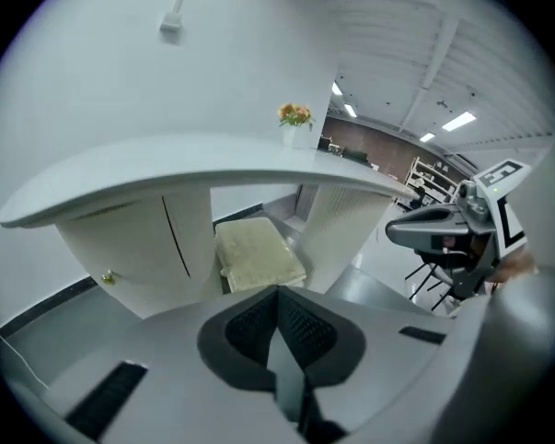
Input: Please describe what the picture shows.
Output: The picture shows a fisheye view from a gripper facing a white table with a flower vase on top and a cream stool beneath it, with a larger room visible to the right.
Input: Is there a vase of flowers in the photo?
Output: Yes, a vase of flowers stands on the white tabletop.
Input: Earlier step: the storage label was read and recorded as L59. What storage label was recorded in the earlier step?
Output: L59
Input: What's the range from the camera to the surface at (343, 198)?
Output: 421 mm
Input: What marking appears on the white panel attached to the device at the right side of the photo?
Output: The panel bears a black-and-white square marker pattern.
Input: Which object, the surface at (156, 277) or the cream cushioned stool at (255, 252), has more distance to the camera?
Output: The cream cushioned stool at (255, 252)
Input: Depth estimate for the surface at (364, 123), please.
Output: 4380 mm
